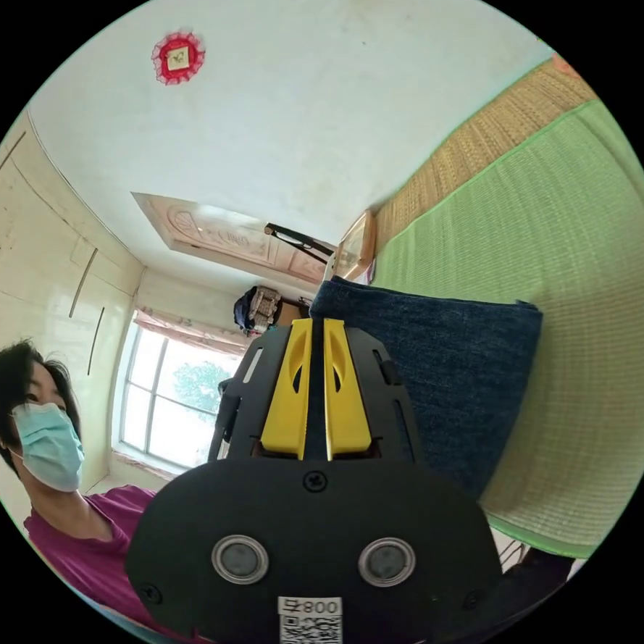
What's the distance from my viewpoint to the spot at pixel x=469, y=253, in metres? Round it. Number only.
0.4

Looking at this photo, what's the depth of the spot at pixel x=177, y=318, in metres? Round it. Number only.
2.9

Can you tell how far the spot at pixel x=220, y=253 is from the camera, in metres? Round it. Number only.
2.2

